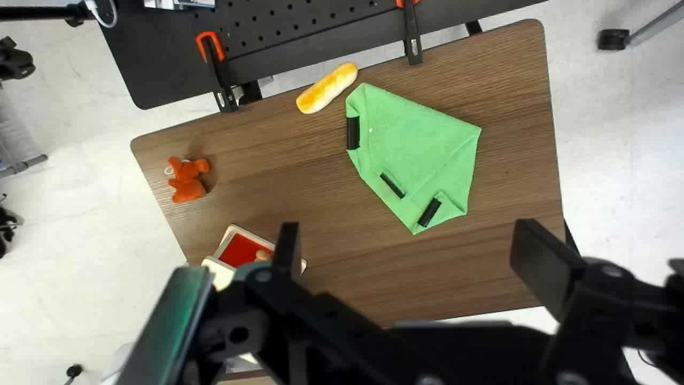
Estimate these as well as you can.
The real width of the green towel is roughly 18.7 cm.
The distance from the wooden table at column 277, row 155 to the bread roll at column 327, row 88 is 13.6 cm.
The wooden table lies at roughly 62.0 cm from the camera.
